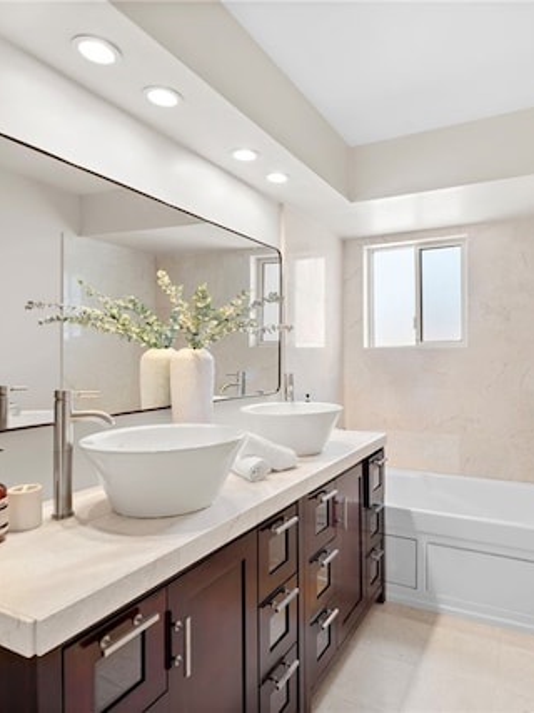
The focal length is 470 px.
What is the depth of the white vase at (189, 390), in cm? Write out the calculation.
Edges: (192, 348), (192, 423)
True size: about 28.1 cm
Size in the image = 423 - 348 = 75 px
Distance = focal length * true size / size in the image = 470 * 28.1 / 75 = 176.1 cm
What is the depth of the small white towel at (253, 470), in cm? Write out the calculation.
Edges: (231, 469), (271, 469)
True size: about 13.8 cm
Size in the image = 271 - 231 = 40 px
Distance = focal length * true size / size in the image = 470 * 13.8 / 40 = 162.2 cm
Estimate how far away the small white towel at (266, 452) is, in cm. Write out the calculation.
Edges: (243, 444), (296, 466)
True size: about 21.1 cm
Size in the image = sqrt((296 - 243)^2 + (466 - 444)^2) = 57 px
Distance = focal length * true size / size in the image = 470 * 21.1 / 57 = 174.0 cm
